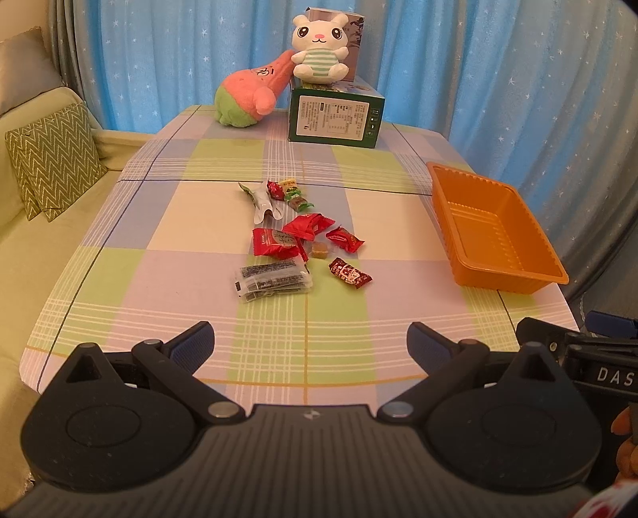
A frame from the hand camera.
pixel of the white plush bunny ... (319, 52)
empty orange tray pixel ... (495, 231)
